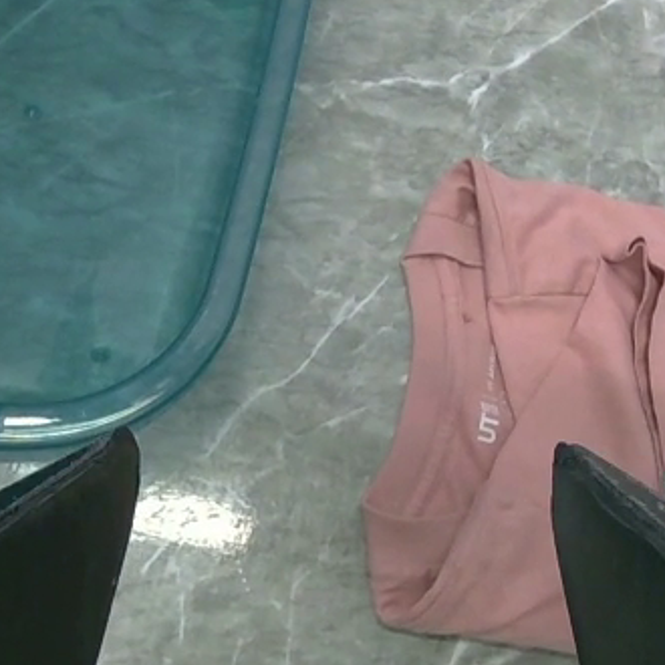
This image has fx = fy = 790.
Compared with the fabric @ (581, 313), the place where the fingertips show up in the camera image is lower.
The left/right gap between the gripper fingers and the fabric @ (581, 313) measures 0.112m right.
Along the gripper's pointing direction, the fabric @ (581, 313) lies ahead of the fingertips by 0.205m.
